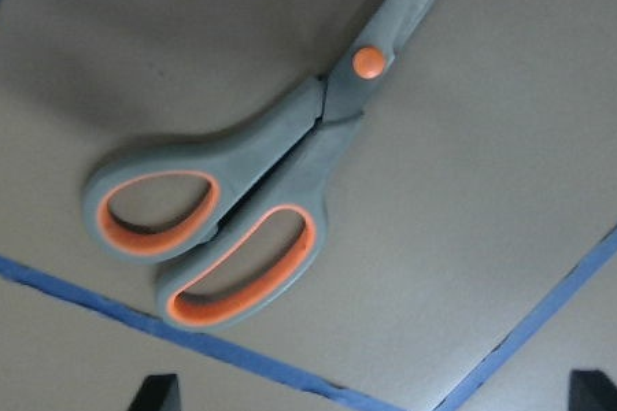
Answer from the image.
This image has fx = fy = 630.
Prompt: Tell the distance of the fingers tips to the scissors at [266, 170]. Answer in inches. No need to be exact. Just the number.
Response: 3

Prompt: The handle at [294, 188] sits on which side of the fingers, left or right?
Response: left

